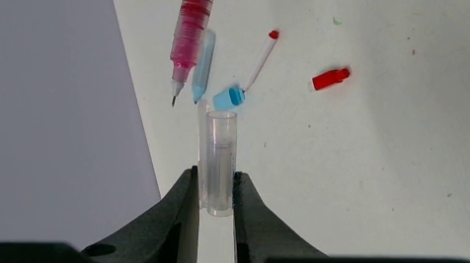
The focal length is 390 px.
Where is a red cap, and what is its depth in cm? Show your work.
Pixel: (333, 77)
Edge pixels: (313, 84), (350, 71)
Size in pixels = sqrt((350 - 313)^2 + (84 - 71)^2) = 39 px
Real size: about 3.5 cm
Depth = focal length * real size / size in pixels = 390 * 3.5 / 39 = 35.0 cm
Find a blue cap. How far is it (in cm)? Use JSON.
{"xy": [228, 99], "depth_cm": 46.0}
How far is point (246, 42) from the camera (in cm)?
44.0
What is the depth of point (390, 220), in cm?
32.5
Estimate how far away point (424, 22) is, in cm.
27.4
